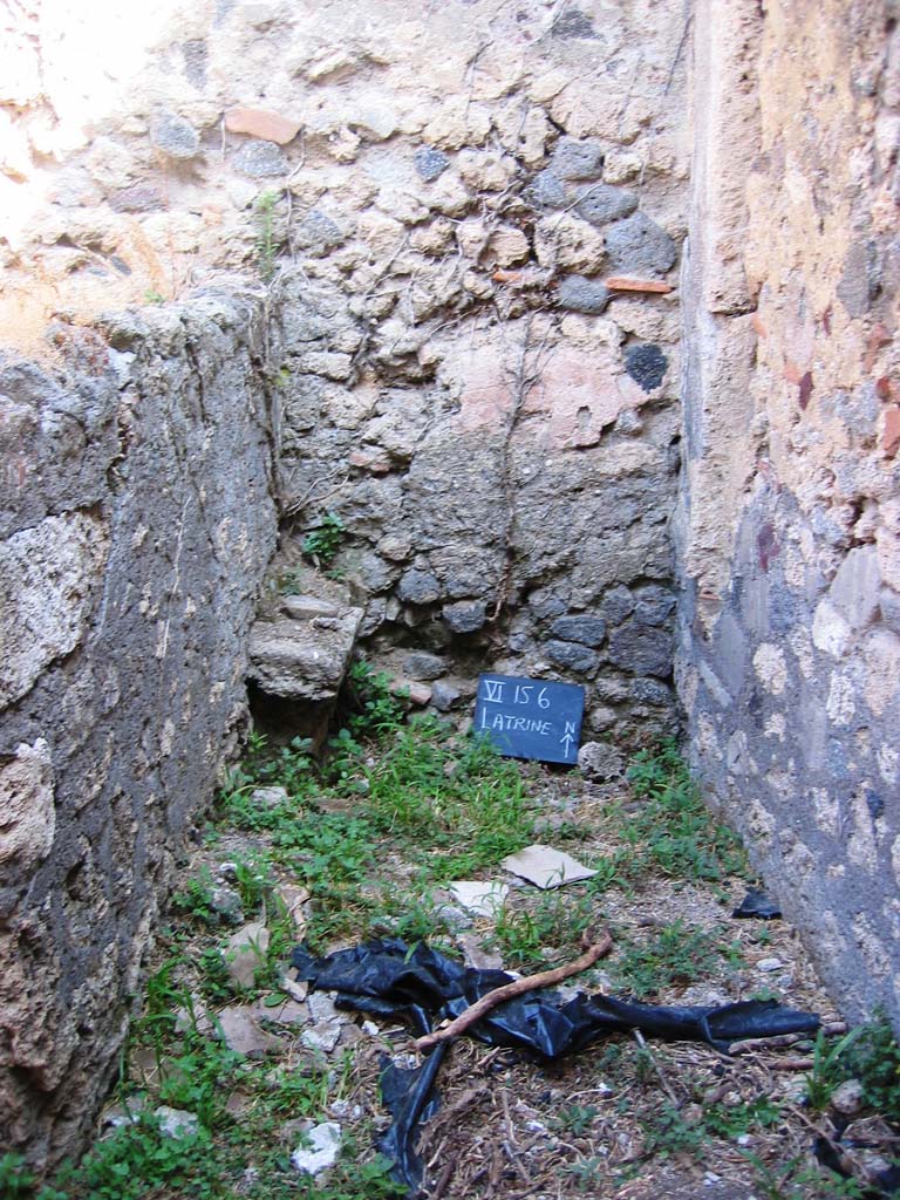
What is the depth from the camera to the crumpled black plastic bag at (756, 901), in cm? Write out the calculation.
Opposite edges: (732, 916), (781, 916)
True size parallel to the image plane ≈ 11.9 cm
Apparent size = 781 - 732 = 49 px
Focal length ≈ 1120 px
Depth = focal length * true size / apparent size = 1120 * 11.9 / 49 = 272.0 cm
